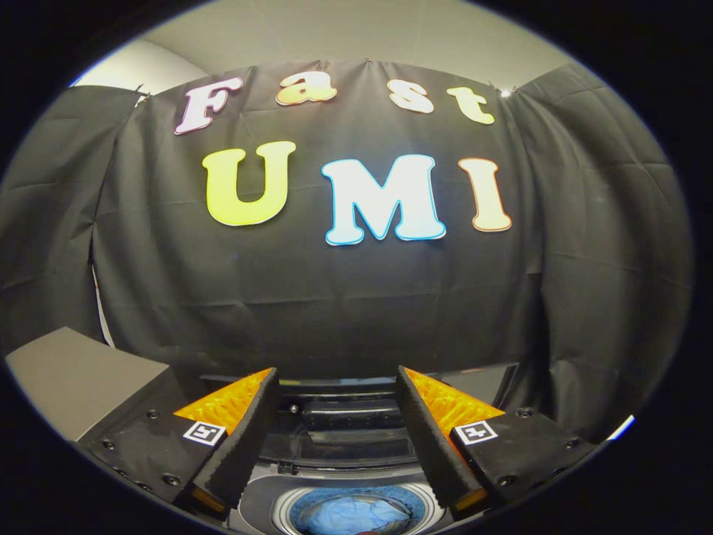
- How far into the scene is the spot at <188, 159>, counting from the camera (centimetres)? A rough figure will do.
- Roughly 61 cm from the viewpoint.
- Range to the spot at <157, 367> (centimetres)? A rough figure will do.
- It's 19 cm away.
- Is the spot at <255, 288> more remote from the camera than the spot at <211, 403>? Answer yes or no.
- Yes
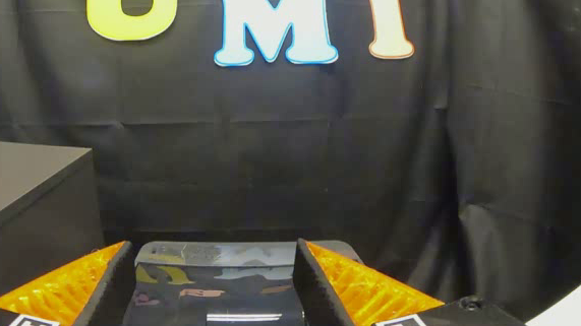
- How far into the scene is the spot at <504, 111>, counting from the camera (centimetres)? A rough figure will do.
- Roughly 79 cm from the viewpoint.
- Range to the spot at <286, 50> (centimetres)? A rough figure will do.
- It's 88 cm away.
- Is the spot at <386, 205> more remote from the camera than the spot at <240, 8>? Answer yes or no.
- Yes
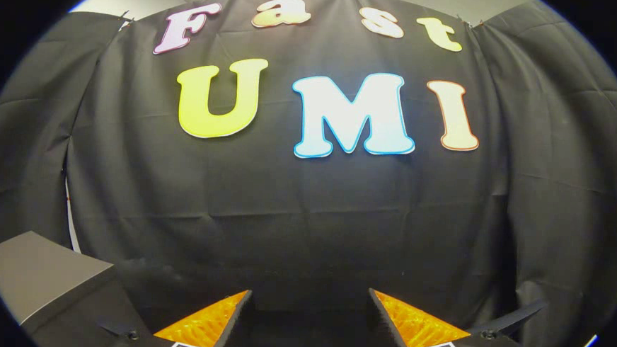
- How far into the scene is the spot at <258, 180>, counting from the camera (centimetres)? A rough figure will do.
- Roughly 66 cm from the viewpoint.
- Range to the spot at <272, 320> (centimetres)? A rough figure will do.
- It's 63 cm away.
